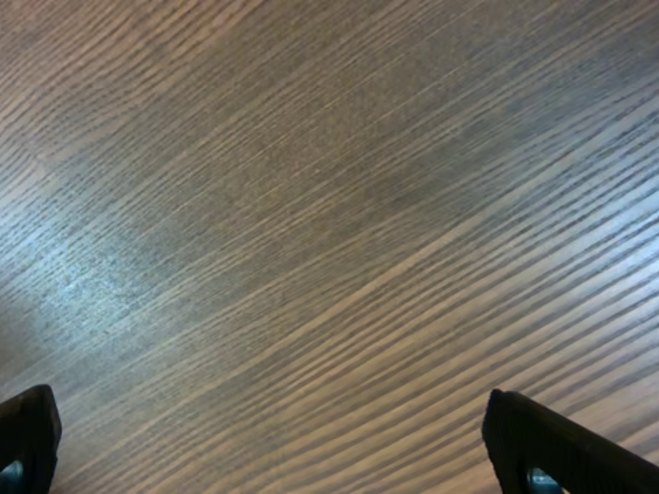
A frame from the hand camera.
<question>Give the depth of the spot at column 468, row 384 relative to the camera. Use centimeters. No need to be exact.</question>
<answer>The z-distance from the camera to the spot at column 468, row 384 is 21 cm.</answer>
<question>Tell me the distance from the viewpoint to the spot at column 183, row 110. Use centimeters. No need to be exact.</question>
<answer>The spot at column 183, row 110 is at a depth of 18 cm.</answer>
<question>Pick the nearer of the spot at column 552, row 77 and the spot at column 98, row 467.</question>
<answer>Between the spot at column 98, row 467 and the spot at column 552, row 77, the nearer to the camera turns out to be the spot at column 552, row 77.</answer>
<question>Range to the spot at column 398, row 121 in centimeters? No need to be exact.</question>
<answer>The estimated depth of the spot at column 398, row 121 from the camera is 19 cm.</answer>
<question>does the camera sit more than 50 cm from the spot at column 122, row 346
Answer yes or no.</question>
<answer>No.</answer>
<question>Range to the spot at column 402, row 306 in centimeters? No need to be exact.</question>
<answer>As far as I can tell, the spot at column 402, row 306 is 20 cm from the camera.</answer>
